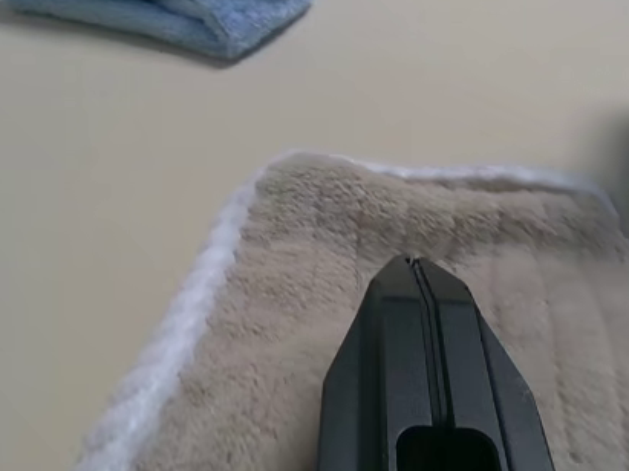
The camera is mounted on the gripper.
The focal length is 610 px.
camera to the surface at x=533, y=331 distance pls Answer: 19 centimeters.
Please determine whether the surface at x=297, y=410 is closer to the camera than the surface at x=458, y=334. Reply YES or NO. Answer: NO.
What's the distance to the surface at x=394, y=361 from the camera position? Answer: 11 centimeters.
what is distance of the surface at x=622, y=451 to the camera Answer: 16 centimeters.
